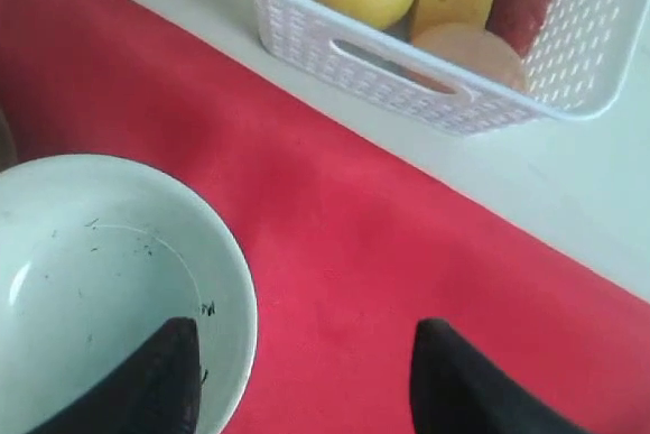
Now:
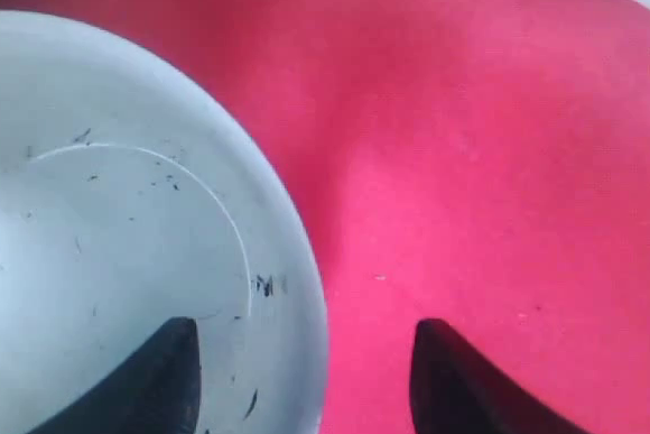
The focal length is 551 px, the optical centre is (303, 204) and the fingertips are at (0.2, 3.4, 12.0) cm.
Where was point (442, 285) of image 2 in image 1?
[309, 305]
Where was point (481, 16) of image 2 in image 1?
[323, 158]
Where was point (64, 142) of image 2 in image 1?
[78, 227]
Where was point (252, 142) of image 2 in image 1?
[217, 216]
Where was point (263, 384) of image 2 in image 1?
[210, 368]
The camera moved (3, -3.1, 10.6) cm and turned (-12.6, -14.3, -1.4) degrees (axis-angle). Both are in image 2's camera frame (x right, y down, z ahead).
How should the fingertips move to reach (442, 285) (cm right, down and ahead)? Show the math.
Same point in image 1: (309, 305)
Lens distortion: small
Corrected for the turn = (309, 305) rotated by (12.6, 14.3, 1.4) degrees = (448, 185)
Shift in y = 185 − 285 = -100 px
Pixels from centre = 185 − 204 = -19 px
Depth = (focal length × move down − pixels from centre × move ahead) / shift = (551 × (-3.1) − (-19) × 10.6) / (-100) = (-1708.1 − (-201.4)) / (-100) = -1506.7 / (-100) = 15.1 cm
Right of the camera = (x − centre x) × depth / focal length = (442 − 303) × 15.1 / 551 = 3.8 cm
Down from the camera = (y − centre y) × depth / focal length = (285 − 204) × 15.1 / 551 = 2.2 cm
Offset = (right, down, depth) − fingertips = (3.8, 2.2, 15.1) − (0.2, 3.4, 12.0) = (3.6, -1.2, 3.1) cm
Would closing now pinch that exact spot? no
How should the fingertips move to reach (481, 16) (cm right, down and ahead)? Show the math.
Same point in image 1: (323, 158)
Lens distortion: small, but the parallax is too slight for a reliable depth
Depth ≈ 13.6 cm
Right of the camera = (x − centre x) × depth / focal length = (481 − 303) × 13.6 / 551 = 4.4 cm
Down from the camera = (y − centre y) × depth / focal length = (16 − 204) × 13.6 / 551 = -4.6 cm
Offset = (right, down, depth) − fingertips = (4.4, -4.6, 13.6) − (0.2, 3.4, 12.0) = (4.2, -8.0, 1.6) cm
Would closing now pinch that exact spot? no
